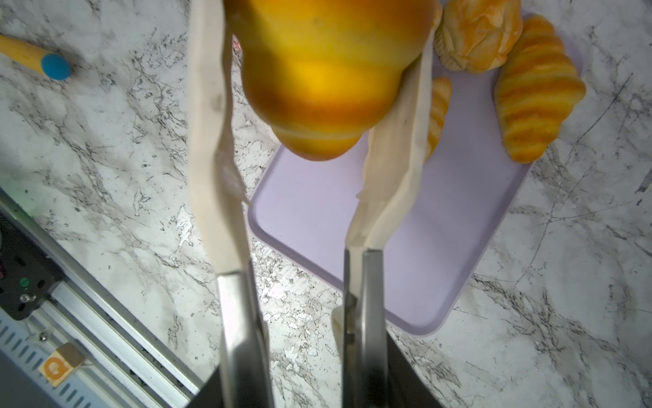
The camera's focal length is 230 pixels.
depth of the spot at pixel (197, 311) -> Approx. 281 millimetres
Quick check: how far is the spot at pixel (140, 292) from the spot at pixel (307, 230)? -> Approx. 217 millimetres
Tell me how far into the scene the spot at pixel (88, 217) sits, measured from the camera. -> Approx. 279 millimetres
